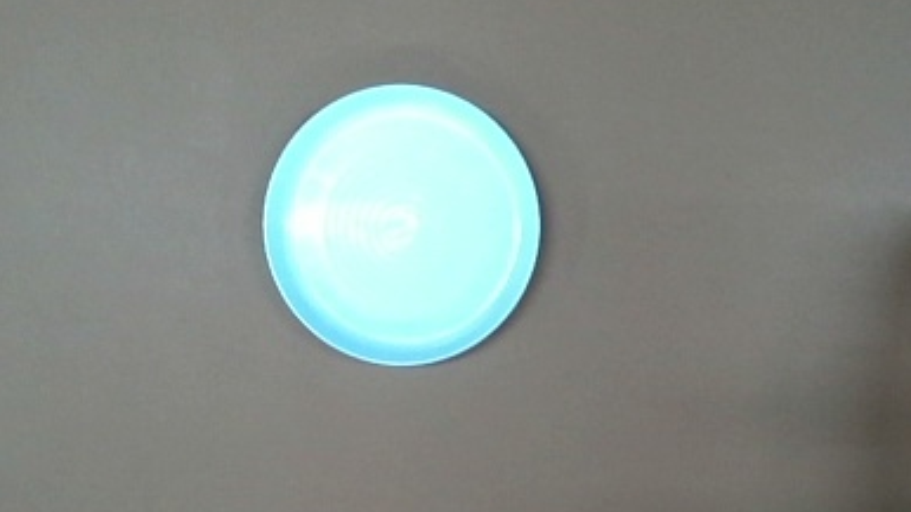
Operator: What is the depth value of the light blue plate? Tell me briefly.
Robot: Close to 62.1 cm.
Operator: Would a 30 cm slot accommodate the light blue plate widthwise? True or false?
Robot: True.
